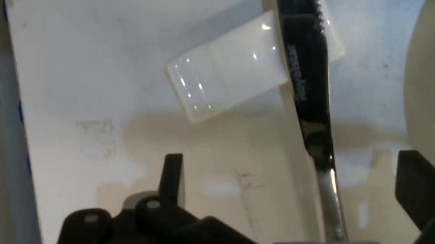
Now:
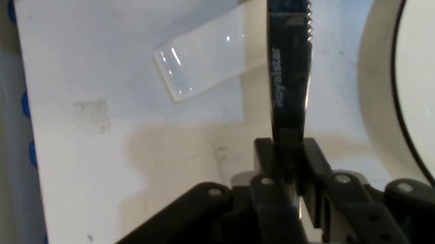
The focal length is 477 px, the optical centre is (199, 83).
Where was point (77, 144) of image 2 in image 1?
[80, 169]
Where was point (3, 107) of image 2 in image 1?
[0, 112]
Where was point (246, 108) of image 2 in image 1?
[273, 129]
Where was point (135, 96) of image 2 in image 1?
[145, 115]
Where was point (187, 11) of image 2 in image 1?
[204, 18]
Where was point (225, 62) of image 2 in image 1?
[250, 78]
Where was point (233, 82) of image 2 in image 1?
[258, 99]
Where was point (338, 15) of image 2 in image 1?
[381, 22]
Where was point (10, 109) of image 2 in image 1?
[8, 114]
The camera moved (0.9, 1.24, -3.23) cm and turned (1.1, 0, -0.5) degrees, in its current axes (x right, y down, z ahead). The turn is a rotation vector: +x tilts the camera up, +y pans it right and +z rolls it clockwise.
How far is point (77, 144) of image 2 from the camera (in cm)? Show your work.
In image 1: (80, 169)
Lens distortion: small
Corrected for the turn = (80, 169) rotated by (-1.1, 0, 0.5) degrees = (79, 177)
Shift in y = 177 - 144 = 33 px
Pixels from centre = 177 - 83 = 94 px
Depth = (focal length * move down - pixels from centre * move ahead) / shift = (477 * 1.24 - 94 * (-3.23)) / 33 = (591.48 - (-303.62)) / 33 = 895.1 / 33 = 27.1 cm
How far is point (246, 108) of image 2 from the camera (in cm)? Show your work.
In image 1: (273, 129)
Lens distortion: small
Corrected for the turn = (273, 129) rotated by (-1.1, 0, 0.5) degrees = (273, 139)
Shift in y = 139 - 108 = 31 px
Pixels from centre = 139 - 83 = 56 px
Depth = (focal length * move down - pixels from centre * move ahead) / shift = (477 * 1.24 - 56 * (-3.23)) / 31 = (591.48 - (-180.88)) / 31 = 772.36 / 31 = 24.9 cm
